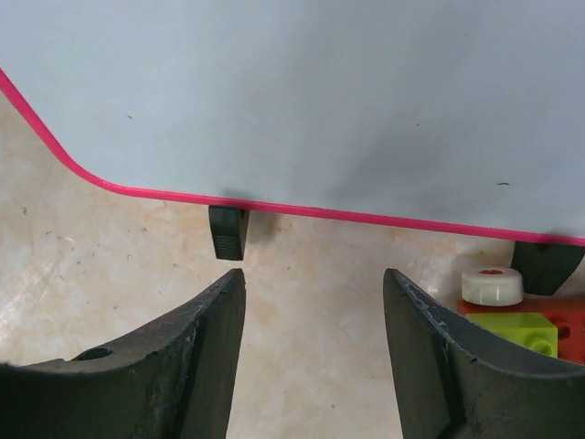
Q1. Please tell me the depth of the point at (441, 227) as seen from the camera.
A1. 17.1 centimeters

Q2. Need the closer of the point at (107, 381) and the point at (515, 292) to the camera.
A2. The point at (107, 381)

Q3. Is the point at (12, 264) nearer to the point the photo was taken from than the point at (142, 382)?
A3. No

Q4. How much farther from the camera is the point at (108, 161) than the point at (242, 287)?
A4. 4.0 centimeters

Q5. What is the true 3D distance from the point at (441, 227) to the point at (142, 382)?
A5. 14.2 centimeters

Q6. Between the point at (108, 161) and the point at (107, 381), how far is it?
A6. 14.4 centimeters

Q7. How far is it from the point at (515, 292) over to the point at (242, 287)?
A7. 12.2 centimeters

